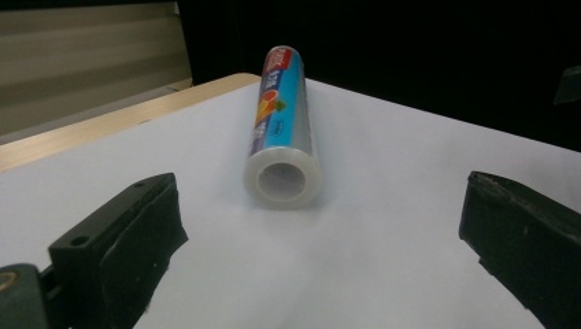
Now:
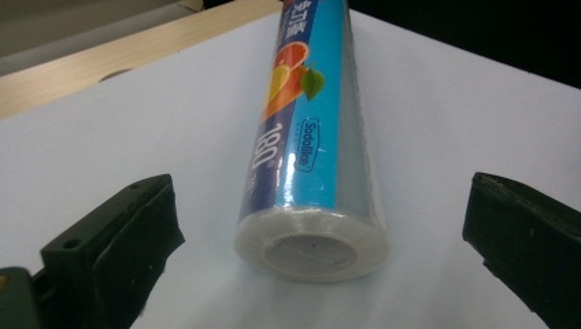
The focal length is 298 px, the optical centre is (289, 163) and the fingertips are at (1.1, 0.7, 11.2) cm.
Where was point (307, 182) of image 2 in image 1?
[277, 139]
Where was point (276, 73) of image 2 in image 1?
[260, 106]
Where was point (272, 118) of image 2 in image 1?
[259, 122]
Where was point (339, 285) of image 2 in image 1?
[302, 211]
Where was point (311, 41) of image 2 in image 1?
[280, 88]
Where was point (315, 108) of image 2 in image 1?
[281, 115]
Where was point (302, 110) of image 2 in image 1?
[274, 116]
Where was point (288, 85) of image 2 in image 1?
[267, 108]
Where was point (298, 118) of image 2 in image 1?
[272, 119]
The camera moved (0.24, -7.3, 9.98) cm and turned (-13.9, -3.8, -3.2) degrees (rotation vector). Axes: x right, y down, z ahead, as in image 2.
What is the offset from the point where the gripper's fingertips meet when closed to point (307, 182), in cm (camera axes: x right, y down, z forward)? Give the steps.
In image 1: (277, 139)
Lens distortion: small
With the camera's turn undone = (277, 139) rotated by (13.9, 3.8, 3.2) degrees = (300, 63)
Disparity in y = 63 - 182 = -119 px
Pixels from centre = 63 - 163 = -100 px
Depth = (focal length × move down - pixels from centre × move ahead) / disparity = (298 × (-7.3) - (-100) × 9.98) / (-119) = (-2175.4 - (-998)) / (-119) = -1177.4 / (-119) = 9.9 cm
Right of the camera = (x - centre x) × depth / focal length = (307 - 289) × 9.9 / 298 = 0.6 cm
Down from the camera = (y - centre y) × depth / focal length = (182 - 163) × 9.9 / 298 = 0.6 cm
Offset = (right, down, depth) - fingertips = (0.6, 0.6, 9.9) - (1.1, 0.7, 11.2) = (-0.5, -0.1, -1.3) cm
Between the fingers? yes
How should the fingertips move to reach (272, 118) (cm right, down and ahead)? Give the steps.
In image 1: (259, 122)
Lens distortion: small
With the camera's turn undone = (259, 122) rotated by (13.9, 3.8, 3.2) degrees = (282, 43)
Disparity in y = 43 - 118 = -75 px
Pixels from centre = 43 - 163 = -120 px
Depth = (focal length × move down - pixels from centre × move ahead) / disparity = (298 × (-7.3) - (-120) × 9.98) / (-75) = (-2175.4 - (-1197.6)) / (-75) = -977.8 / (-75) = 13.0 cm
Right of the camera = (x - centre x) × depth / focal length = (272 - 289) × 13.0 / 298 = -0.7 cm
Down from the camera = (y - centre y) × depth / focal length = (118 - 163) × 13.0 / 298 = -2.0 cm
Offset = (right, down, depth) - fingertips = (-0.7, -2.0, 13.0) - (1.1, 0.7, 11.2) = (-1.8, -2.7, 1.8) cm
Between the fingers? no
